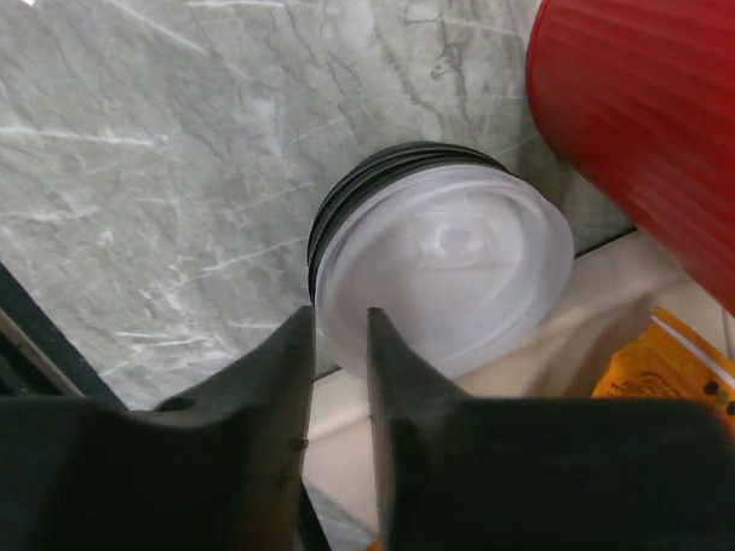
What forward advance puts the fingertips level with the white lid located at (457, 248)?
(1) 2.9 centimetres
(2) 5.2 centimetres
(1) 2.9 centimetres
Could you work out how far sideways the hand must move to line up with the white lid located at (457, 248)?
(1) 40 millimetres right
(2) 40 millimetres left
(1) 40 millimetres right
